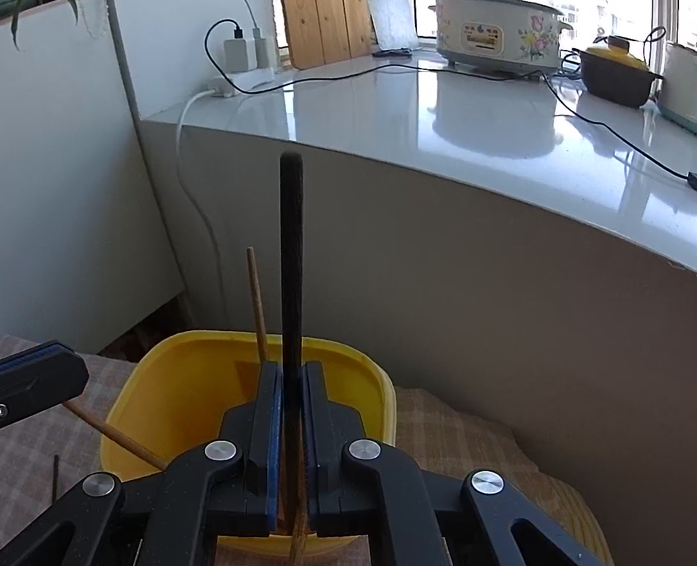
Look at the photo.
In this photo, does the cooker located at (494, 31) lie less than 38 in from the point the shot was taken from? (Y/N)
Y
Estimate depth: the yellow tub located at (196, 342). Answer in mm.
212
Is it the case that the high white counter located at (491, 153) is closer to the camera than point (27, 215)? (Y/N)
Y
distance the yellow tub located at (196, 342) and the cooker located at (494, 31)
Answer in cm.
64.3
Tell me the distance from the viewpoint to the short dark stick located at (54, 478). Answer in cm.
24.6
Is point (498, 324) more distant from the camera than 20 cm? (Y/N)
Y
